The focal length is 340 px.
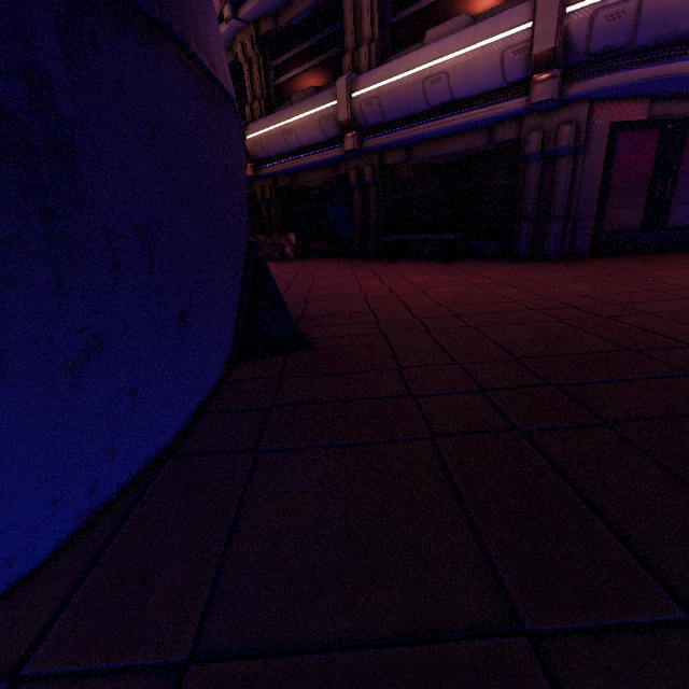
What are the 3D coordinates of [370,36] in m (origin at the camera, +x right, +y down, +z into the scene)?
(0.69, -8.05, 8.99)

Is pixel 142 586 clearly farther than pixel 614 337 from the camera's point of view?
No

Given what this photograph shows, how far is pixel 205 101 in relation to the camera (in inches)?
59.8

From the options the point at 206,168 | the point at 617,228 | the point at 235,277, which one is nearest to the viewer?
the point at 206,168

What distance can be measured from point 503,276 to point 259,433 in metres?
5.54

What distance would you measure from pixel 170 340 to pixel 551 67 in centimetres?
810

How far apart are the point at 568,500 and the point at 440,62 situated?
893 centimetres

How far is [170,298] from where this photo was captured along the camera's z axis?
1.39m

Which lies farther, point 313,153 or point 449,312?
point 313,153

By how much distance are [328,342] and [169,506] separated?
2.03 meters

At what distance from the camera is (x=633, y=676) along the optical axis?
31.7 inches

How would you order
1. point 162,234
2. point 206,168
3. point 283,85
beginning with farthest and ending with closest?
point 283,85
point 206,168
point 162,234

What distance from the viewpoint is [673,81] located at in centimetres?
583

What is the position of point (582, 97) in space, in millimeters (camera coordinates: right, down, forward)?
(4394, -4552, 6348)

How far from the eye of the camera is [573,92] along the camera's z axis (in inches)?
246

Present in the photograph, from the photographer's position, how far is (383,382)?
2.36 metres

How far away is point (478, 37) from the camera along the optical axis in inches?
264

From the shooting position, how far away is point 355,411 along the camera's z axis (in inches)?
79.5

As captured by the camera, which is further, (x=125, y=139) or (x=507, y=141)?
(x=507, y=141)

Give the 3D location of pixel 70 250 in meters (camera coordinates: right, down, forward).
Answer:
(-0.74, -0.25, 0.93)

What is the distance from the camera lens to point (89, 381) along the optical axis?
110 centimetres

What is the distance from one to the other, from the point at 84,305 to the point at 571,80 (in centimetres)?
863

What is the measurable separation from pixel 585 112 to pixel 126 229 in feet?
28.1
